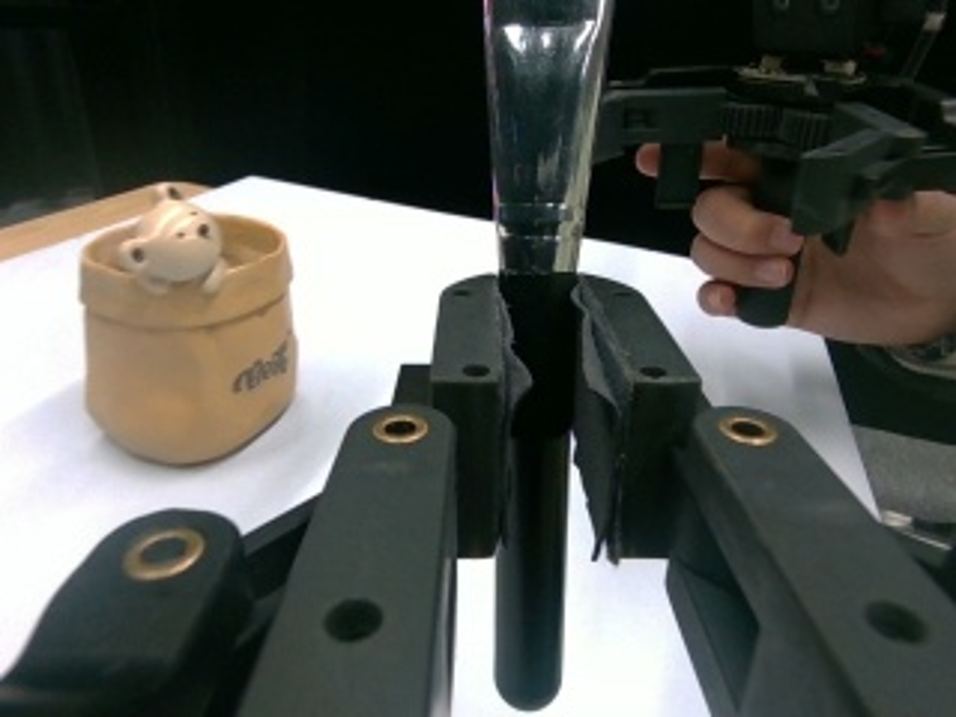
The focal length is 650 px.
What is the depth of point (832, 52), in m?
0.248
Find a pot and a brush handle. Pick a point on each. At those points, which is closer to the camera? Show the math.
Pot: at (186, 359), depth ≈ 23.6 cm
Brush handle: at (536, 572), depth ≈ 9.9 cm
Compare the depths: 9.9 < 23.6
Answer: brush handle
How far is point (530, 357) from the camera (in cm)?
9.7
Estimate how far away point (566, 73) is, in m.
0.084
